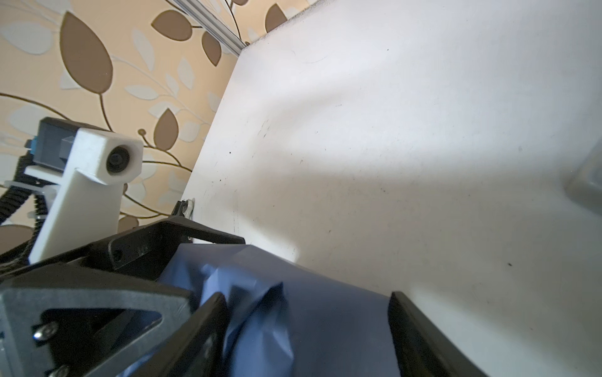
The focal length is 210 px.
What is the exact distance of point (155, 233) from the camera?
18.8 centimetres

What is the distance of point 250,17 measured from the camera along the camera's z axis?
1.870 feet

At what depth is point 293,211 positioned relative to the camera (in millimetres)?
271

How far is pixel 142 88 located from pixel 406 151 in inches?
26.72

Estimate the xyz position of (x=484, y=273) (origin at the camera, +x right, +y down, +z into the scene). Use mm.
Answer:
(118, 54, 138)

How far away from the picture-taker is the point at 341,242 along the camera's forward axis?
212mm

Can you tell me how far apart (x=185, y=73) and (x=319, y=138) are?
56.6 centimetres

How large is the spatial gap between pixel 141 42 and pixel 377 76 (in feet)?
2.087

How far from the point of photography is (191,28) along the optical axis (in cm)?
61.9

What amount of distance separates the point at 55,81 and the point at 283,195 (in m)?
0.592

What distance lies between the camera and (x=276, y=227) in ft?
0.925

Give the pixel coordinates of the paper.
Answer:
(325, 313)

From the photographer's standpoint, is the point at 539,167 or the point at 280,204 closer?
the point at 539,167

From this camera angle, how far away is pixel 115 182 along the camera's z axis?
0.501 feet

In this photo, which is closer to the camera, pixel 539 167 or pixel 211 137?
pixel 539 167

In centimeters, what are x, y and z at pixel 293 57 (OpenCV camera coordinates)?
(-2.3, -23.2, 41.2)

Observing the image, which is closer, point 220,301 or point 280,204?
point 220,301

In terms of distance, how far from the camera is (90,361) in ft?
0.378
